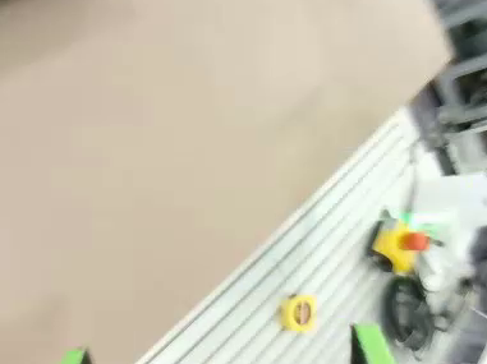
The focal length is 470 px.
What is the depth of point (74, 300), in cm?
40.7
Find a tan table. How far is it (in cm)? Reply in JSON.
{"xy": [63, 184], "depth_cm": 41.3}
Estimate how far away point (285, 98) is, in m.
0.585
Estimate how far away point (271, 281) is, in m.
0.719
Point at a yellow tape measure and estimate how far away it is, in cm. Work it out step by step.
Location: (301, 310)
Edges: (295, 331), (298, 294)
Size in the image = sqrt((298 - 295)^2 + (331 - 294)^2) = 37 px
True size ≈ 5.8 cm
Distance from the camera = focal length * true size / size in the image = 470 * 5.8 / 37 = 73.7 cm
